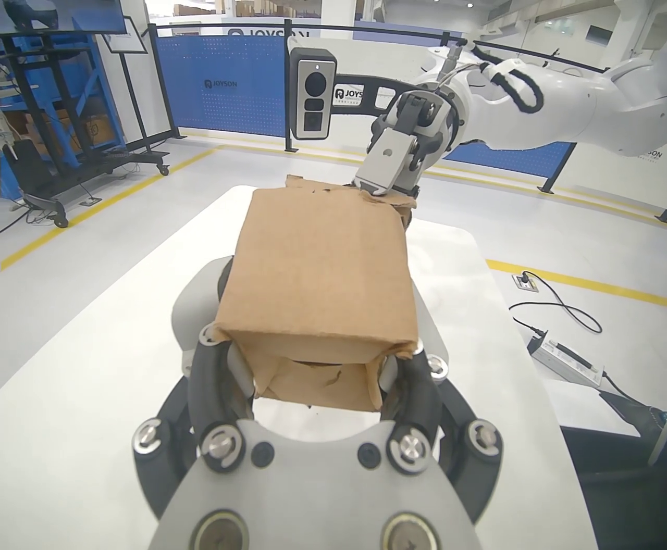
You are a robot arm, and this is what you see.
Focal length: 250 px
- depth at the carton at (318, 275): 10.0 centimeters
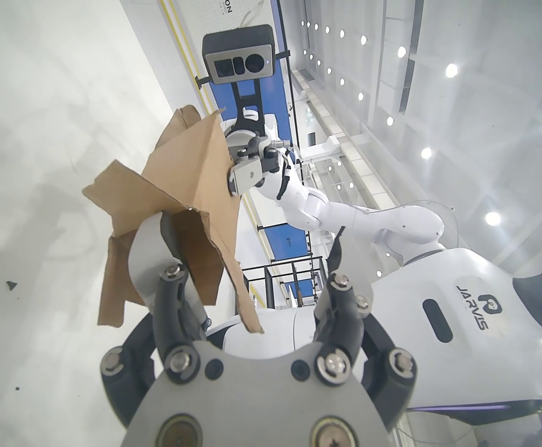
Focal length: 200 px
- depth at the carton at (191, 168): 12.3 centimeters
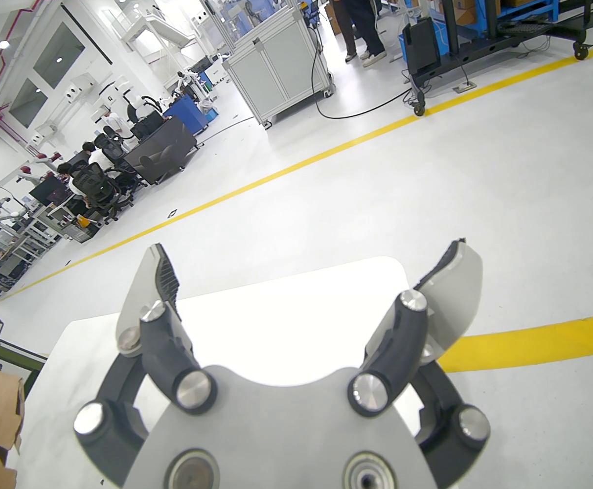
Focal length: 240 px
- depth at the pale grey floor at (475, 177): 101.4 centimeters
